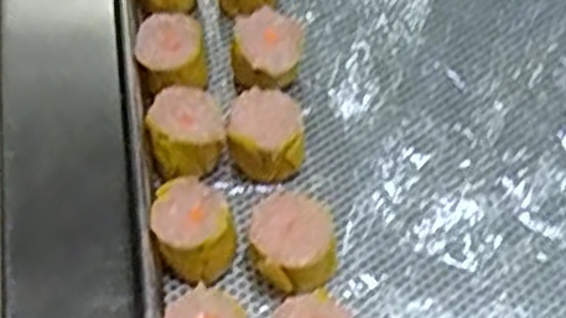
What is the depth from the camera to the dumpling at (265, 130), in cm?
43.3
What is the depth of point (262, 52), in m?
0.445
